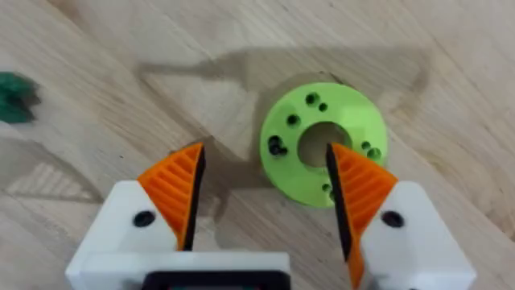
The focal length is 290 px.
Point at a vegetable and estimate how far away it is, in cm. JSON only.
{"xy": [12, 96], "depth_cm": 20.3}
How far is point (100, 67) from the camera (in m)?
0.211
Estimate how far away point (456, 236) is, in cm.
24.0
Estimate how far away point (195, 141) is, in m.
0.221
